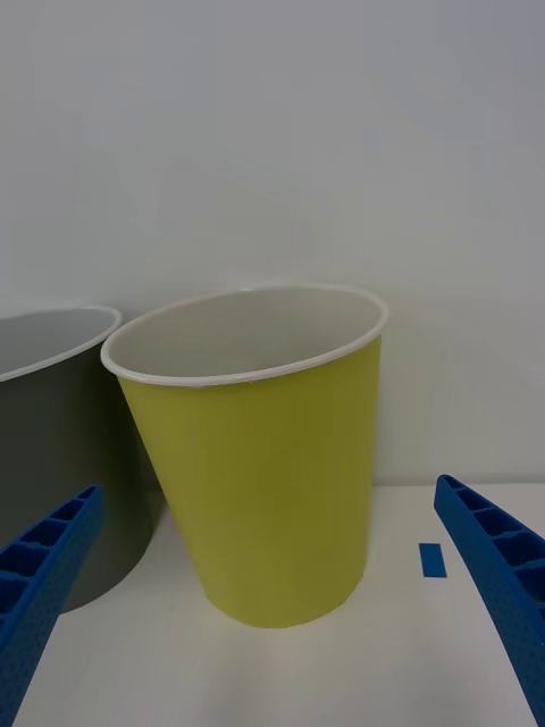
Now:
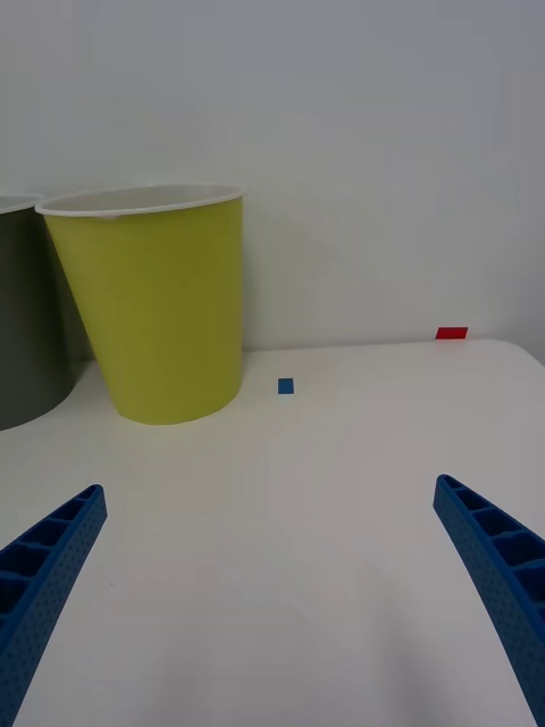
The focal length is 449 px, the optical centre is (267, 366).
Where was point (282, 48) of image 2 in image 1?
[429, 108]
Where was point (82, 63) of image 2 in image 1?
[168, 154]
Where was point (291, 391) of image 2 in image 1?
[442, 573]
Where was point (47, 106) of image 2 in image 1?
[127, 207]
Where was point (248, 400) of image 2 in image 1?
[381, 586]
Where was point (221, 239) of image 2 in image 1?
[357, 396]
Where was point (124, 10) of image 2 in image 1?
[220, 87]
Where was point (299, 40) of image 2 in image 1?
[455, 95]
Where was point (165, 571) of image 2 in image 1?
out of view
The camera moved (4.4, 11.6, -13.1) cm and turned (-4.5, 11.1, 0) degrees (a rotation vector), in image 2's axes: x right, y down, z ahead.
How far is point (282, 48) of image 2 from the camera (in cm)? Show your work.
Match in image 1: (429, 108)
Lens distortion: too large to triangulate
Depth ~ 47.6 cm
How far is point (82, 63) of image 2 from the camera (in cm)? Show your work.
Match in image 1: (168, 154)
Lens distortion: too large to triangulate
Depth ~ 47.5 cm
